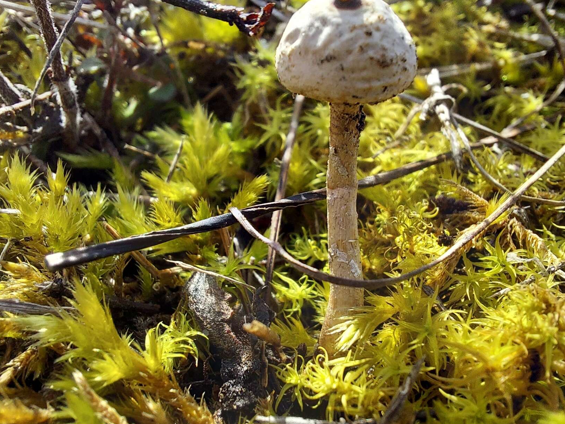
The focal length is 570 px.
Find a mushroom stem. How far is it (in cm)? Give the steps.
Position in the image: (342, 215)
Opposite edges: (330, 357), (345, 104)
Span in pixels = √((345 − 330)² + (357 − 104)²) = 253 px
Actual span ≈ 2.2 cm
Distance = focal length × actual span / span in pixels = 570 × 2.2 / 253 = 5.0 cm
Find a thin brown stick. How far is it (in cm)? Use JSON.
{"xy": [551, 35], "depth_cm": 7.2}
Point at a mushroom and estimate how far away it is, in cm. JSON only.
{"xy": [344, 77], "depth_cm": 4.0}
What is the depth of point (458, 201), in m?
0.059
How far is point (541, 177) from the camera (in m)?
0.060
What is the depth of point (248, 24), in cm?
5.0
